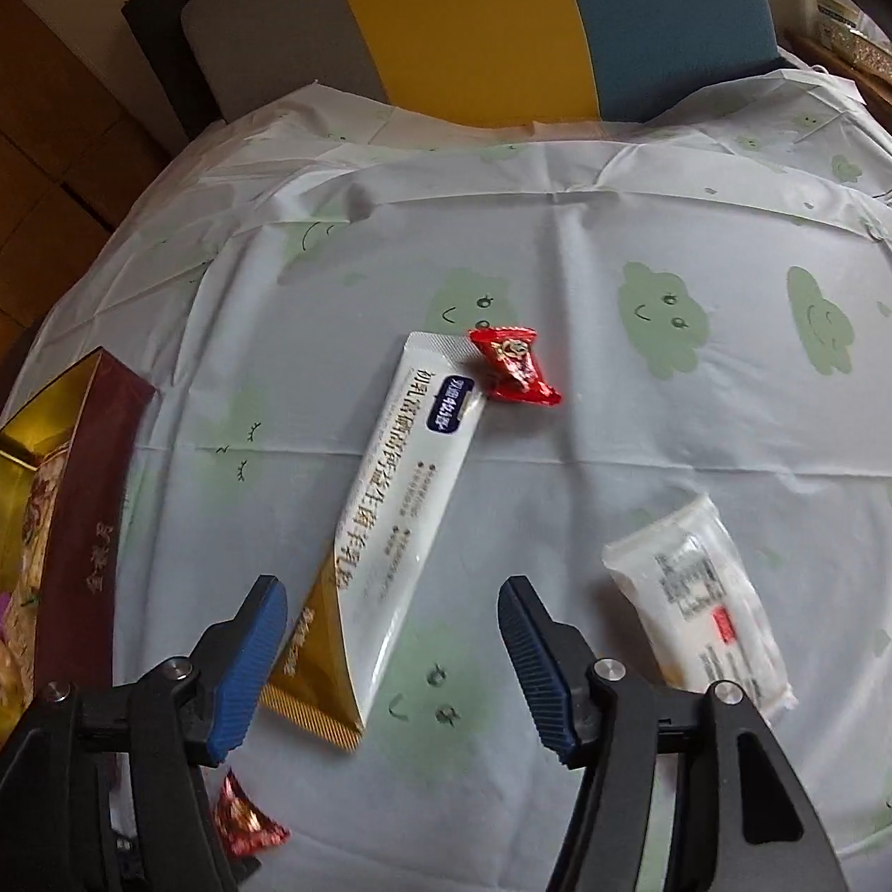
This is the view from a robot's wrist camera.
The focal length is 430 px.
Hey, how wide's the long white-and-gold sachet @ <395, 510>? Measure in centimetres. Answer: 3.6 cm.
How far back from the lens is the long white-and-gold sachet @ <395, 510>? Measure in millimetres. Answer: 163 mm.
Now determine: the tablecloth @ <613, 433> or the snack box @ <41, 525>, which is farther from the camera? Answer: The snack box.
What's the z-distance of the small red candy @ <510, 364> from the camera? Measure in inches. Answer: 6.4 in.
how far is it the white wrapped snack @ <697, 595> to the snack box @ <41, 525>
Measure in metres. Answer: 0.375 m.
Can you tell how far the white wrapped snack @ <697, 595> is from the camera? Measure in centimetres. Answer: 11.0 cm.
